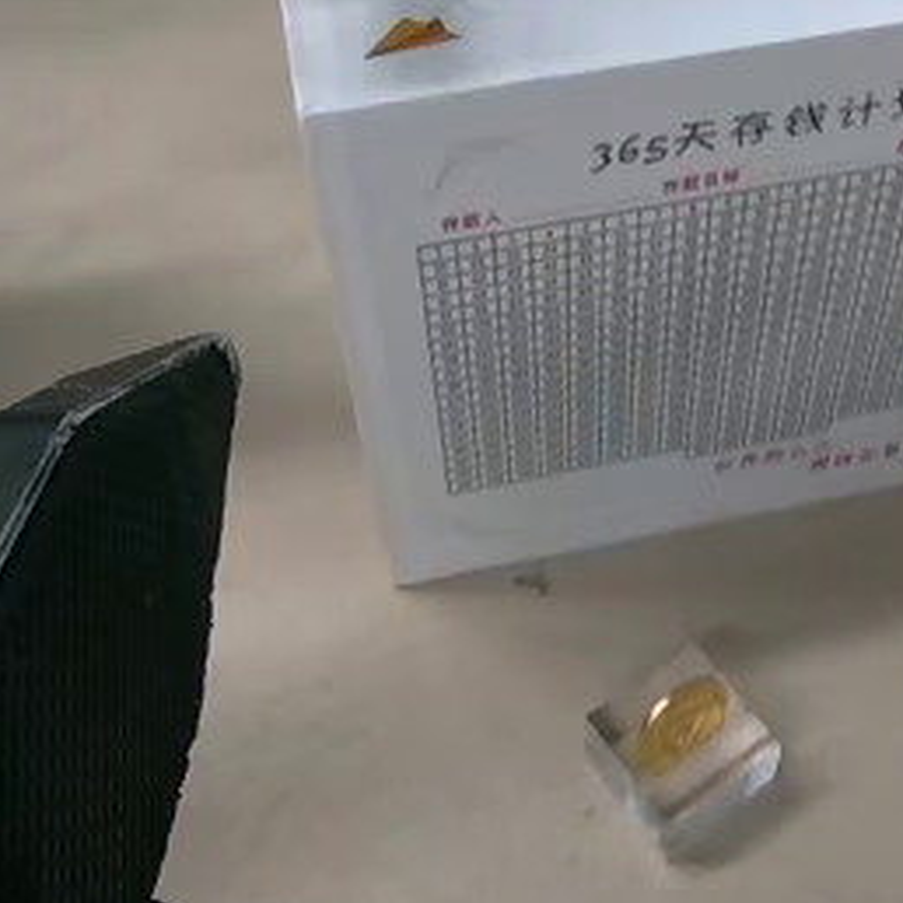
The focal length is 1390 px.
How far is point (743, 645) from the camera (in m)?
0.301
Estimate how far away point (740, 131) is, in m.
0.240
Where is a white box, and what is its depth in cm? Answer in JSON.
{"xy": [747, 211], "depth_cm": 25.3}
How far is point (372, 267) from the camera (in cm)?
24.4
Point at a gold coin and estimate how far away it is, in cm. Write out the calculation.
Position in the image: (684, 719)
Endpoints: (638, 764), (720, 683)
Apparent size = sqrt((720 - 638)^2 + (764 - 683)^2) = 115 px
True size ≈ 2.3 cm
Depth = focal length * true size / apparent size = 1390 * 2.3 / 115 = 27.8 cm
